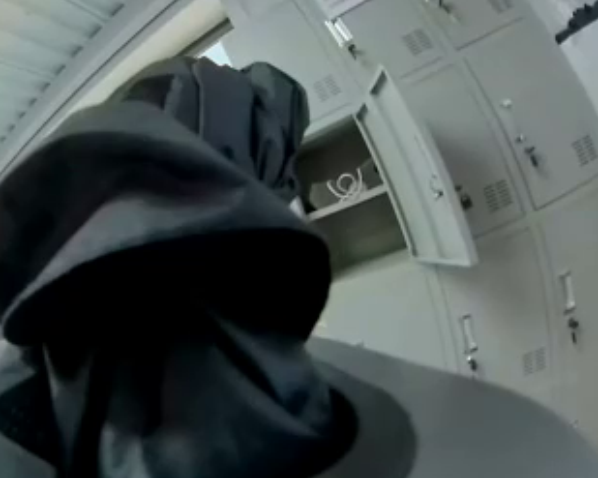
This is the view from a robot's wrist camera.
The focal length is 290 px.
> Give me the depth of the open locker located at [349, 179]. Roughly is fine.
92 cm.
> What is the distance between the camera and pixel [424, 64]? Roughly is fine.
74 cm.
> Estimate how far from the lens pixel [428, 93] is. Roughly is fine.
75 cm.
> What's the length of the vector from pixel [428, 93] to the open locker located at [349, 179]? Roughly is fine.
32 cm.
> does the camera sit more than 300 cm from pixel [128, 55]
(Y/N)
N.
> From where the camera is, is pixel [0, 122] the more distant one compared to pixel [80, 31]? (Y/N)
Y.
> depth from camera for pixel [393, 78]
Roughly is fine.
56 cm.
